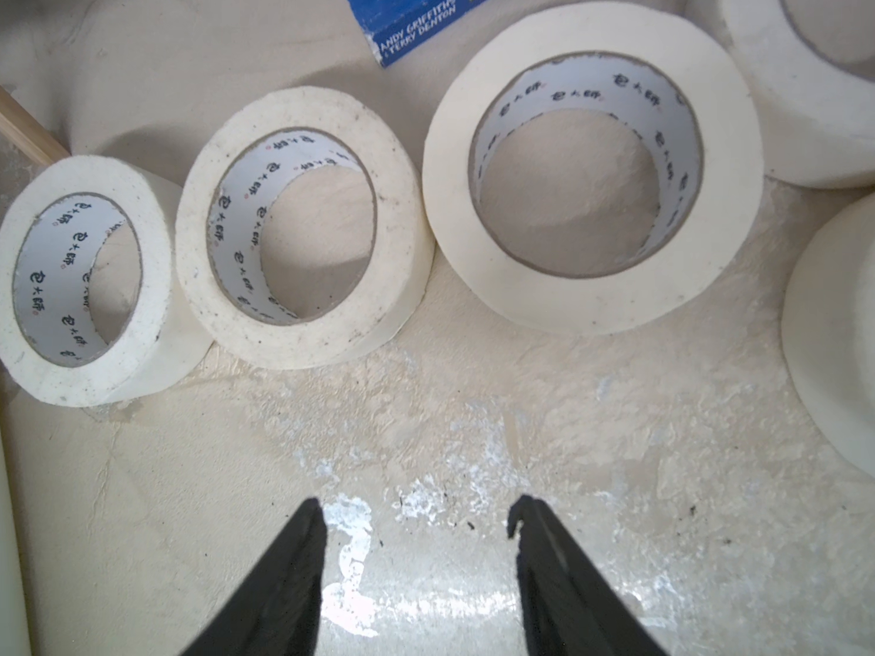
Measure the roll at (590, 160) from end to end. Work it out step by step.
Physical size ≈ 11.5 cm
Endpoints: (567, 6), (616, 330)
Apparent size = sqrt((616 - 567)^2 + (330 - 6)^2) = 328 px
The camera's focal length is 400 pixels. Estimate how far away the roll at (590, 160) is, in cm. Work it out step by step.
Depth = focal length * physical size / apparent size = 400 * 11.5 / 328 = 14.0 cm
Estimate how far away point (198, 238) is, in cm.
18.0
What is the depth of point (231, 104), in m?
0.23
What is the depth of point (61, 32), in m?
0.26
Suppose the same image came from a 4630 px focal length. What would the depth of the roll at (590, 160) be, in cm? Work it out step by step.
Depth = focal length * physical size / apparent size = 4630 * 11.5 / 328 = 162.3 cm
